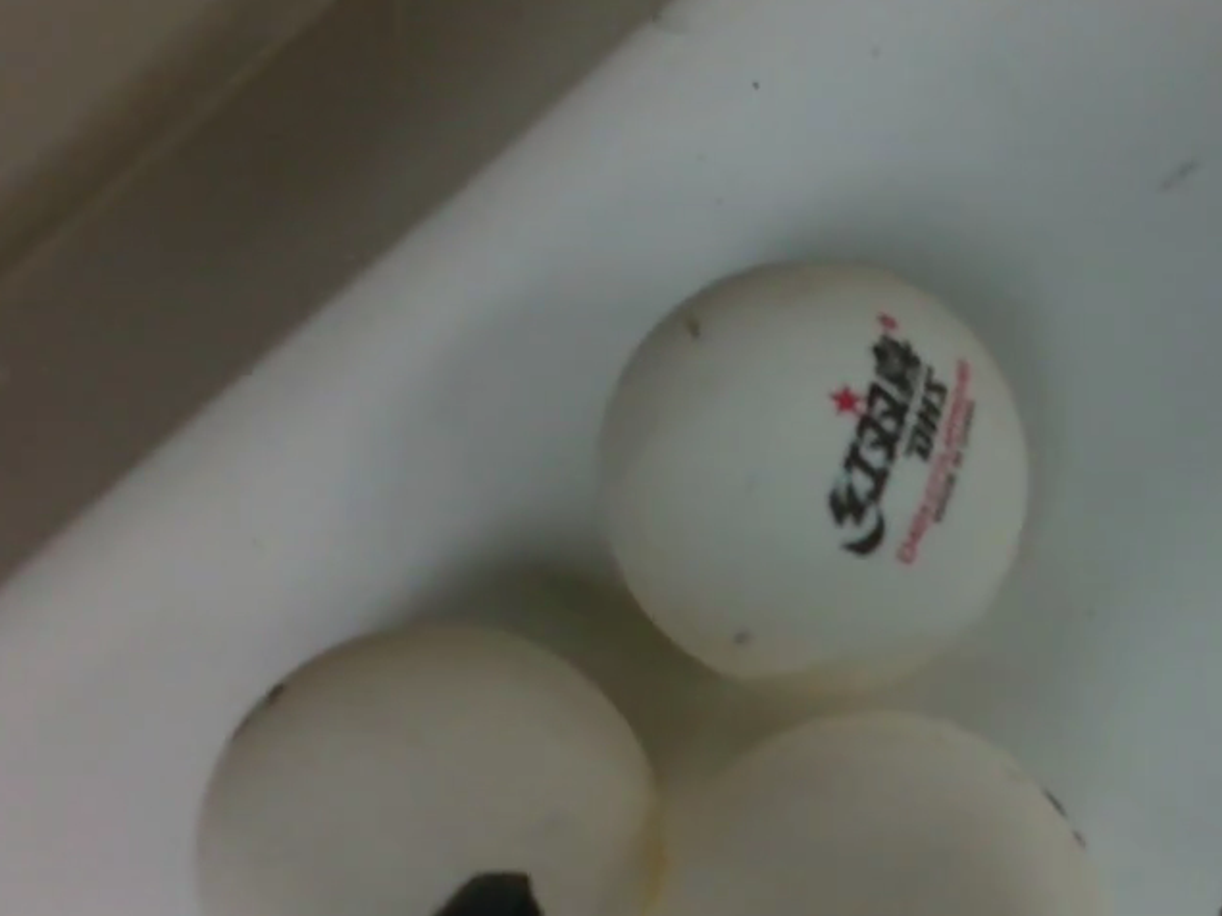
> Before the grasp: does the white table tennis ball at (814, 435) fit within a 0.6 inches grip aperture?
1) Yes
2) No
2) No
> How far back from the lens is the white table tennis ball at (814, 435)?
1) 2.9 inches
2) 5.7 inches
2) 5.7 inches
